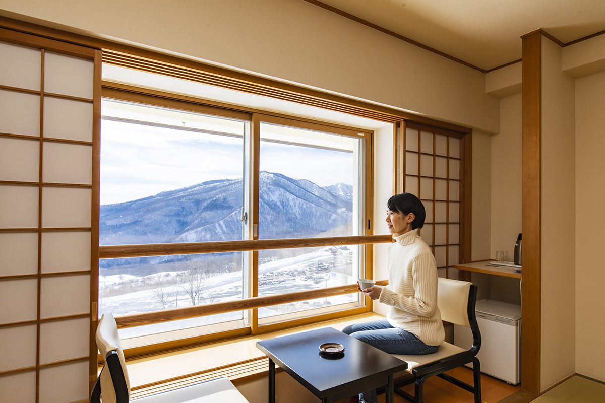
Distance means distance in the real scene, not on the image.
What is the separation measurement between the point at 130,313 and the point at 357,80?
212cm

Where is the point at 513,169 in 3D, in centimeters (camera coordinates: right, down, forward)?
(203, -31, 320)

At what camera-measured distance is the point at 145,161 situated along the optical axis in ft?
7.20

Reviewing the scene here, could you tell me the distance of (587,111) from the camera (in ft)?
8.84

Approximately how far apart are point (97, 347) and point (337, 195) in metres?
2.13

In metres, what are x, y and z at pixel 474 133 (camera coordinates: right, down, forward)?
(1.69, -0.67, 3.27)

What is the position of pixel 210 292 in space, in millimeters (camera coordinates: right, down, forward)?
(-659, 656, 2389)

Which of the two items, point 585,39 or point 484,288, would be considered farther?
point 484,288

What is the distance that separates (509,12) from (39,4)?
2661 mm

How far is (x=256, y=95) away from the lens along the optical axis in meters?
2.23

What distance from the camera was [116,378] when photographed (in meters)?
1.08

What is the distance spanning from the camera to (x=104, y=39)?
61.0 inches

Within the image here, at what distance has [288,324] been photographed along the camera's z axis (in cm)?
270

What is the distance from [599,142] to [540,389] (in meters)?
1.92

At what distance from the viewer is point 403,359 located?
1.87 m

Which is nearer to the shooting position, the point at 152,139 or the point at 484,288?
the point at 152,139

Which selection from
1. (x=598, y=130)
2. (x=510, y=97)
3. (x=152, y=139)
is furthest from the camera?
(x=510, y=97)

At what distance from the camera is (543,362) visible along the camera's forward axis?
2.34 m

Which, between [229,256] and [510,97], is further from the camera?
[510,97]

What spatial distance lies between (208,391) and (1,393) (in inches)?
32.1

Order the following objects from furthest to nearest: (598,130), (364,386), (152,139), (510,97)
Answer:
(510,97) → (598,130) → (152,139) → (364,386)

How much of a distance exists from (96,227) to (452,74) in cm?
294

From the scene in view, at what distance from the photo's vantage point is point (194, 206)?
2.37 m
